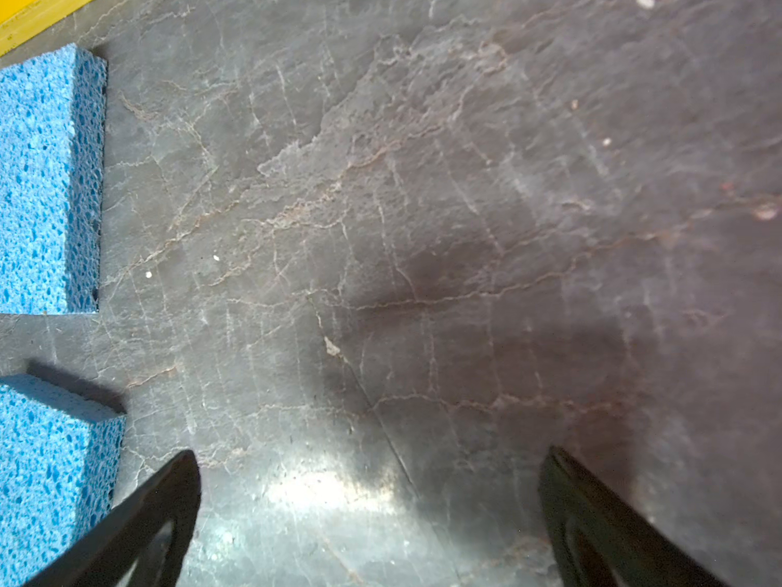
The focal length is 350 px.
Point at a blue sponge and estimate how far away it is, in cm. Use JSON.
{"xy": [36, 221], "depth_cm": 16.6}
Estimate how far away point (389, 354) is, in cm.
12.1
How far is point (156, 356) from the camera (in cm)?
15.5
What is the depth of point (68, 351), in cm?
17.5
